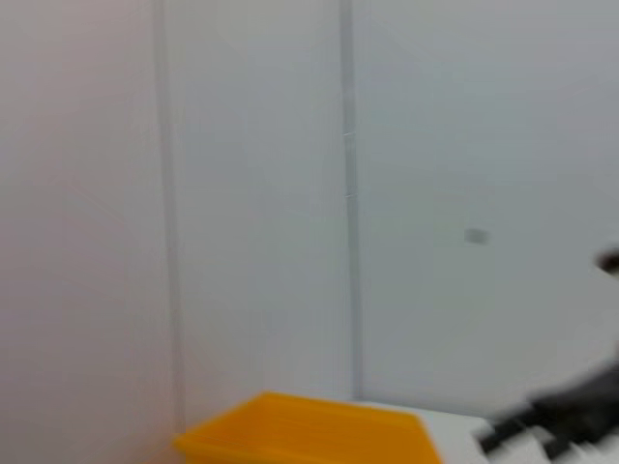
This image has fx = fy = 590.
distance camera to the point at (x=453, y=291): 0.88 metres
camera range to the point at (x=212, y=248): 0.66 metres
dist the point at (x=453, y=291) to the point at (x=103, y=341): 0.53 metres
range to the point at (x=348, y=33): 0.93 metres
